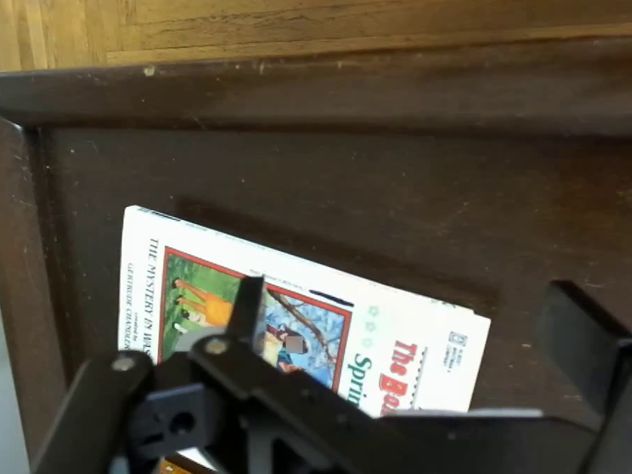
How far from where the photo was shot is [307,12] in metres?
0.99

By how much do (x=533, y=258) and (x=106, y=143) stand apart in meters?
0.24

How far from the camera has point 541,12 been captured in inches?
33.01

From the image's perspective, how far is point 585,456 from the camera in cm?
8.3

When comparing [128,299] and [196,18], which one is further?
[196,18]

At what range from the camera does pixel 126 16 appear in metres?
1.17

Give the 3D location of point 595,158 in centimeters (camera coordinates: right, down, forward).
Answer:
(10.5, -3.0, 19.5)

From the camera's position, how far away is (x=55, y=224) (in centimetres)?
34.7

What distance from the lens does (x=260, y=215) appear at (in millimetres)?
270

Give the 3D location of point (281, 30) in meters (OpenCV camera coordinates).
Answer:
(-0.068, -0.412, 1.024)

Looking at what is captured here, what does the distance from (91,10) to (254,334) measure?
52.22 inches

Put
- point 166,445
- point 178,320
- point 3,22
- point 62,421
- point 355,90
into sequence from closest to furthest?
point 62,421 < point 166,445 < point 355,90 < point 178,320 < point 3,22

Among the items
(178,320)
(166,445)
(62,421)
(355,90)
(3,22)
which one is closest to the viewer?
(62,421)

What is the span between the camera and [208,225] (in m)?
0.29

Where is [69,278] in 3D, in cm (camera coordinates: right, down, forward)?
(-17.1, 2.9, 35.4)

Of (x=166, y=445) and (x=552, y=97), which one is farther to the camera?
(x=552, y=97)

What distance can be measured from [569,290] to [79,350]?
0.33m

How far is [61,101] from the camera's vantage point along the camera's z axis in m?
0.29

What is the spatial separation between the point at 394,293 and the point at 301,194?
6.7 cm

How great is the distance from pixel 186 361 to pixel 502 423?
0.07m

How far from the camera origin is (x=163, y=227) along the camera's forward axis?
0.898ft

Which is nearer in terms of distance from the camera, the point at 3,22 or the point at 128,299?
the point at 128,299

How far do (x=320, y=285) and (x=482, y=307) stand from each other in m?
0.07
